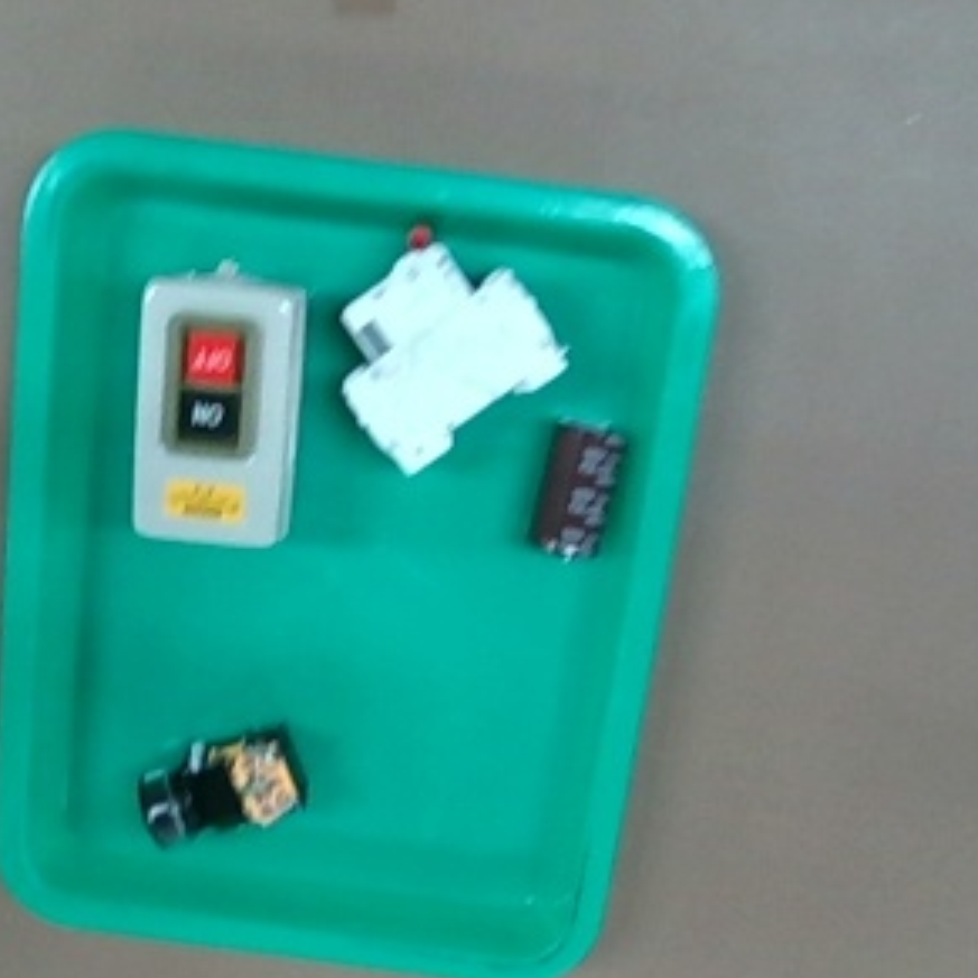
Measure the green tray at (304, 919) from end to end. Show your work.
Actual size ≈ 33.5 cm
Edges: (276, 953), (384, 164)
Size in the image = √((384 - 276)² + (953 - 164)²) = 796 px
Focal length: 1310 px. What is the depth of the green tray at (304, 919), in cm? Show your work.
Distance = focal length · actual size / size in the image = 1310 · 33.5 / 796 = 55.1 cm
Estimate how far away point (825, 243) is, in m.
0.506
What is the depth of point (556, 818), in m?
0.572
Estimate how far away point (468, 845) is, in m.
0.580
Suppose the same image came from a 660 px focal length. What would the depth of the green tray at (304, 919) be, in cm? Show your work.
Distance = focal length · actual size / size in the image = 660 · 33.5 / 796 = 27.8 cm
